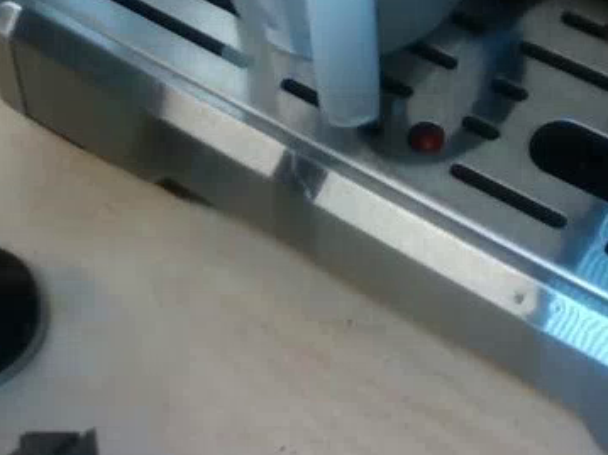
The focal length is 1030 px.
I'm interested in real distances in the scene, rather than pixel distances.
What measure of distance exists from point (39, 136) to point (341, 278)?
0.128 m

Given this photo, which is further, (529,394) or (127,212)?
(127,212)

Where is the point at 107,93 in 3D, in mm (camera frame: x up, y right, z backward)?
(42, -61, -327)

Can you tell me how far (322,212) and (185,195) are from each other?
82mm

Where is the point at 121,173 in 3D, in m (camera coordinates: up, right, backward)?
(0.019, -0.065, -0.373)

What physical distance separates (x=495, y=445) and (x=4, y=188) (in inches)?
7.68

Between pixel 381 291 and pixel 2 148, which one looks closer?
pixel 381 291

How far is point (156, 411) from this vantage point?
1.071ft

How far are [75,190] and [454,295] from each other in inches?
6.05

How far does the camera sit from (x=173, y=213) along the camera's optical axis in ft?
1.187

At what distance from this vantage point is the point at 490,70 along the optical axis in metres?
0.307

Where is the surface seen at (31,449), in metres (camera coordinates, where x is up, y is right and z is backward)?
(-0.023, -0.028, -0.110)

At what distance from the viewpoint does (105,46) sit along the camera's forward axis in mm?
330

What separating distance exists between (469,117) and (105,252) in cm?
13.6

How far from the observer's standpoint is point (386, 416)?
0.315m

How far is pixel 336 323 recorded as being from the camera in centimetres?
33.3

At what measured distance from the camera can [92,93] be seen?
33.3cm

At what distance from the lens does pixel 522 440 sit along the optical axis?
1.005 feet

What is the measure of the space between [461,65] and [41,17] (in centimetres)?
13.4

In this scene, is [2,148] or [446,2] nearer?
[446,2]

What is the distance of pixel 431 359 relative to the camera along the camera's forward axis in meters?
0.322
